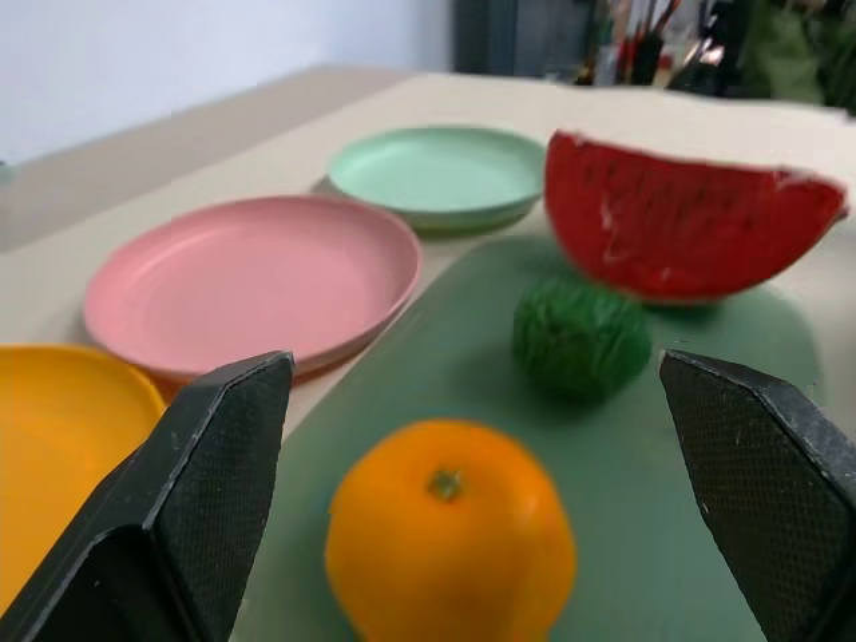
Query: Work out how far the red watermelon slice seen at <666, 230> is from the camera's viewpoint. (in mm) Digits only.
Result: 289
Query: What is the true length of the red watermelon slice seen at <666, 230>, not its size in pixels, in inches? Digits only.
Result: 5.4
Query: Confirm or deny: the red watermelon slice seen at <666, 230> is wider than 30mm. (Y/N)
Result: Y.
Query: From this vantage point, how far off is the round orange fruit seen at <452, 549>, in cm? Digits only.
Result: 13.2
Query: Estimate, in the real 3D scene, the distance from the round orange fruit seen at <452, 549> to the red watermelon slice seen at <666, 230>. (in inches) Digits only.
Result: 9.0
